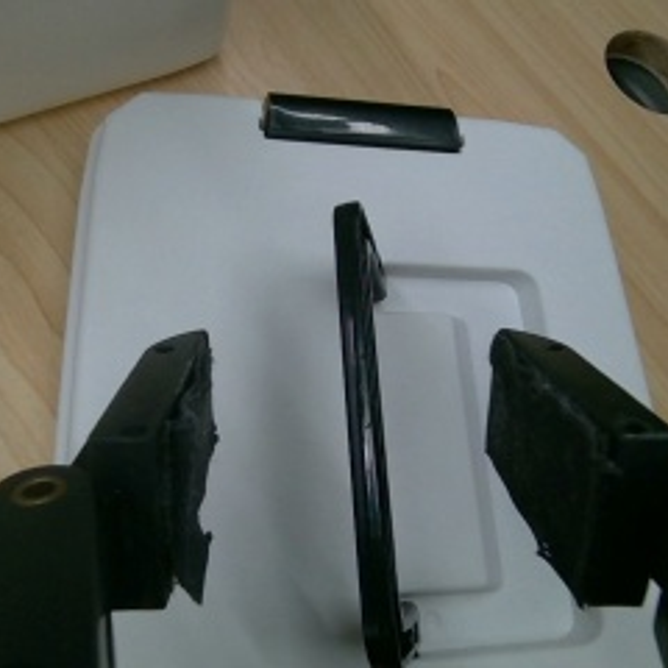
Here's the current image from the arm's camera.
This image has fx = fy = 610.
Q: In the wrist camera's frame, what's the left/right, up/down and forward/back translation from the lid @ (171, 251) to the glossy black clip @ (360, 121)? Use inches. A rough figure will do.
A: 2 inches to the right, then 2 inches up, then 1 inch forward
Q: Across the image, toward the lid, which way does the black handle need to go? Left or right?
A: left
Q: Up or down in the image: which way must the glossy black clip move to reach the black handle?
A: down
